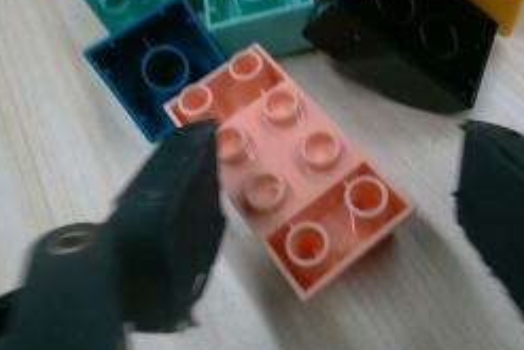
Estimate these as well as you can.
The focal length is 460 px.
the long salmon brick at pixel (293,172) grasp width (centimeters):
3.0
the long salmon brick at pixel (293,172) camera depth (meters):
0.110
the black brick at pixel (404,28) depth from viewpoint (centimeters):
12.4
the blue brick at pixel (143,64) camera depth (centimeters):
13.2
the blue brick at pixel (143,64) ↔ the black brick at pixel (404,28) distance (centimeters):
7.4
